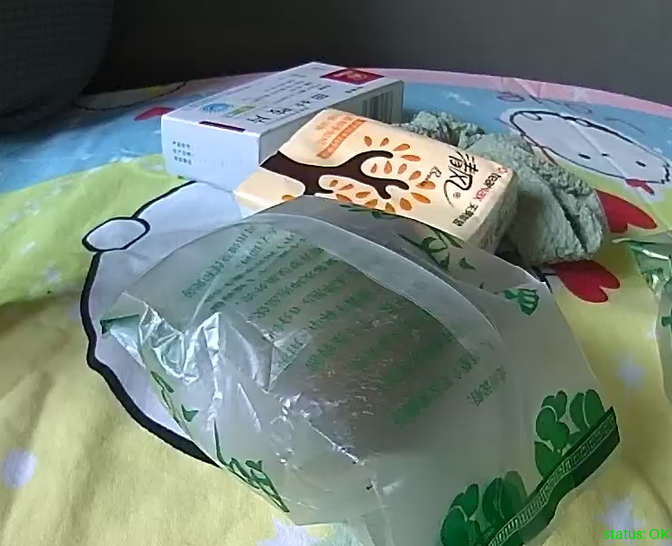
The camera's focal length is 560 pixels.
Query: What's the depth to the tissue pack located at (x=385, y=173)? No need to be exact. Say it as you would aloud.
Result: one hundred sixty-two millimetres
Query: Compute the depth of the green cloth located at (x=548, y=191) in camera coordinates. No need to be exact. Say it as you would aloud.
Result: one hundred sixty-nine millimetres
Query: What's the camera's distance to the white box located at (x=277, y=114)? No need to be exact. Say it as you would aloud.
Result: two hundred eight millimetres
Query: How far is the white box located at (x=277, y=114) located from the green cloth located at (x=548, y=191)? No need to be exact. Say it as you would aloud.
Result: one hundred one millimetres
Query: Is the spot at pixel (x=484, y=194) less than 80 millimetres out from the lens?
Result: no
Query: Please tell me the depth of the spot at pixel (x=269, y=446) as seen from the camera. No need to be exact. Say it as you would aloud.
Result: seventy-four millimetres
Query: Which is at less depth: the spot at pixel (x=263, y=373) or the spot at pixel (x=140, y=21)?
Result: the spot at pixel (x=263, y=373)
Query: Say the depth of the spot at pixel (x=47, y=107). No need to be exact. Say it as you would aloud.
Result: three hundred thirteen millimetres
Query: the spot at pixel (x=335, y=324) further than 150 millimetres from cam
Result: no
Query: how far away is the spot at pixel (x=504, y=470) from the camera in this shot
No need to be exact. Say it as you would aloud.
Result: seventy-nine millimetres
